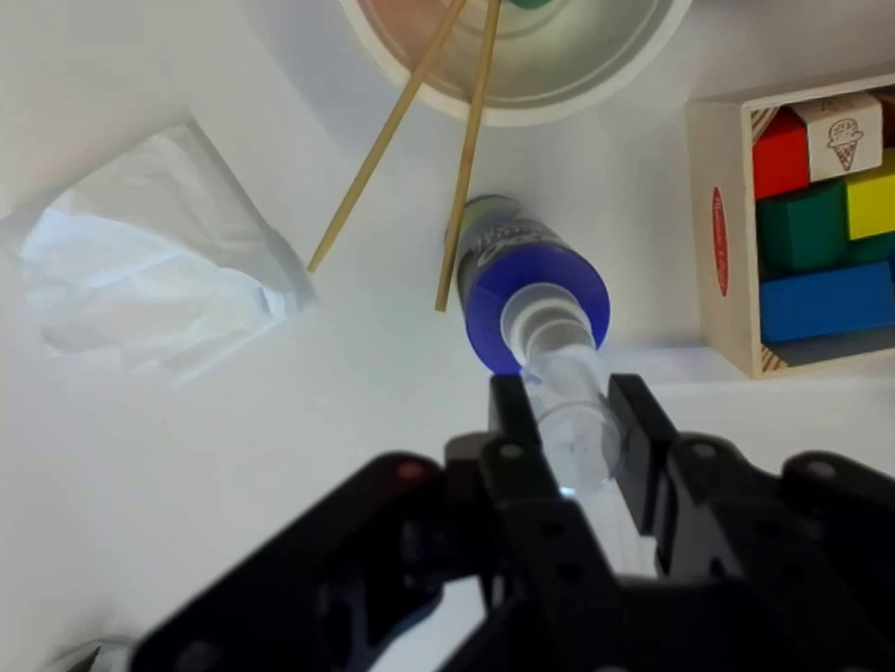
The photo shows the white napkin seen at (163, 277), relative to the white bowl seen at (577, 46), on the left.
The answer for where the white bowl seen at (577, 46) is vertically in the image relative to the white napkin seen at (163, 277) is up.
